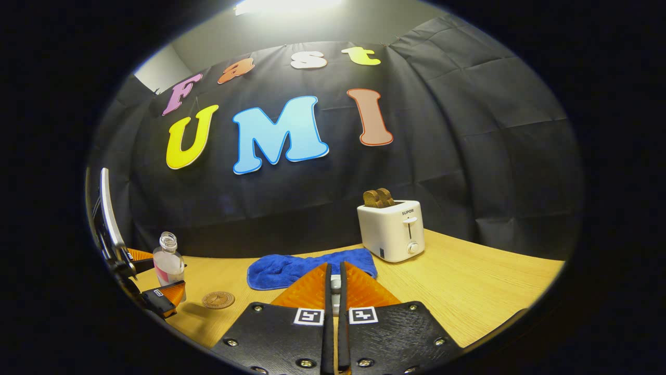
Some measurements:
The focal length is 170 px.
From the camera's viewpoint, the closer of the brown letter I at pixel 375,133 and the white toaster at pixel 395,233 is the white toaster.
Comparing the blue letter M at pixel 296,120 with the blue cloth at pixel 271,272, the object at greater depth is the blue letter M.
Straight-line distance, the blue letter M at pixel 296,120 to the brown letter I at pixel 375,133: 27 centimeters.
